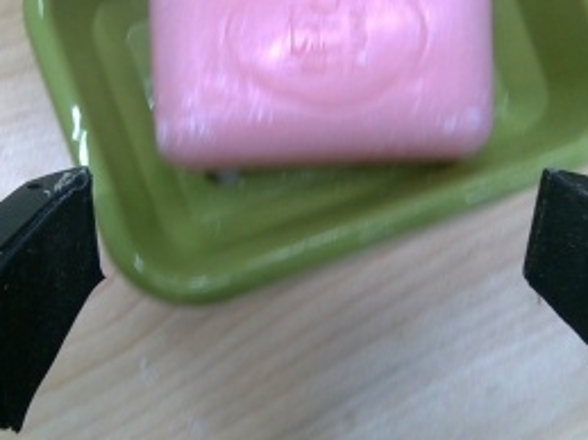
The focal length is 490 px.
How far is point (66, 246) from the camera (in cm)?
8.0
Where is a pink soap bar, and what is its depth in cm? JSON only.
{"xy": [323, 23], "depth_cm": 10.3}
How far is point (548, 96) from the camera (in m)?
0.12
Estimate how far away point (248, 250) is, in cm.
11.5
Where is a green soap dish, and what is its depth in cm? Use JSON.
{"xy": [210, 237], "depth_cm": 12.7}
